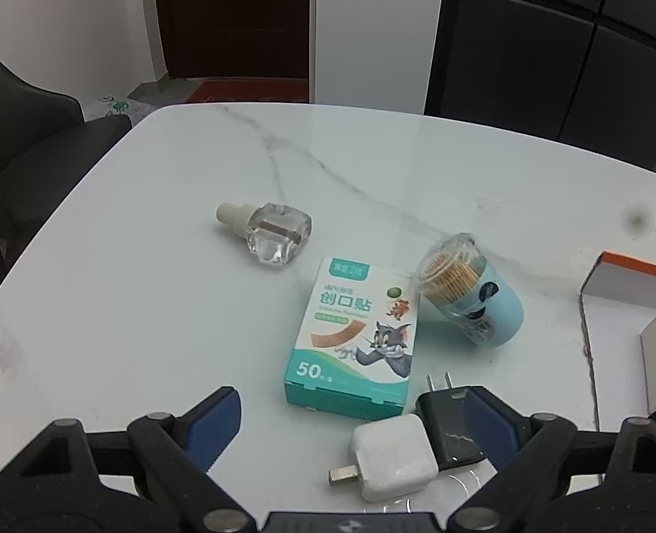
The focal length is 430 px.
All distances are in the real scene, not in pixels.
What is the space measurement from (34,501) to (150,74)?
242.0 centimetres

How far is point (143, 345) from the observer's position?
27.2 centimetres

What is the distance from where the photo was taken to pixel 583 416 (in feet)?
0.78

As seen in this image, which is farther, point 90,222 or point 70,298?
point 90,222

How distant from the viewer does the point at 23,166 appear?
2.952 ft

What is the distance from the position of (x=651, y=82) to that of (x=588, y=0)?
327 millimetres

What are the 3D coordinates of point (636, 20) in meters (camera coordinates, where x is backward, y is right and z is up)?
(-0.822, 0.845, 0.725)

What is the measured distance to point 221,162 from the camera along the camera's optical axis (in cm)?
41.5

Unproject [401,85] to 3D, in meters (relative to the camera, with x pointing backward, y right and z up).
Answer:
(-1.157, 0.205, 0.530)

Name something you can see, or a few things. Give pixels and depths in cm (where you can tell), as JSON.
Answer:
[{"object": "white marble table", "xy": [127, 306], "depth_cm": 29.4}, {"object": "clear glass bottle", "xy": [270, 232]}, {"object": "blue toothpick jar", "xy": [470, 295], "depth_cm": 24.0}, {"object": "teal bandage box", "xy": [356, 338], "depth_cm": 24.5}, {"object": "black plug adapter", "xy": [447, 421], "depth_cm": 22.0}, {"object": "white charger", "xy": [396, 458], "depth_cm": 20.0}]

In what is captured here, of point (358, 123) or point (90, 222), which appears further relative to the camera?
point (358, 123)

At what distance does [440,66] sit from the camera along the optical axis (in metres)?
1.12

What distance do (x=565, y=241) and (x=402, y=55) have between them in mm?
931

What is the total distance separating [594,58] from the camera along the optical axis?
0.95 metres

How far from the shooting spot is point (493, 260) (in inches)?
12.97

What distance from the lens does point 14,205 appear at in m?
0.79

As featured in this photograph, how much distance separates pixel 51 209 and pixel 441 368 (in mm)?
872

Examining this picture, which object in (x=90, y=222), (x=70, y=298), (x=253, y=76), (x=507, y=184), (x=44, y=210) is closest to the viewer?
(x=70, y=298)
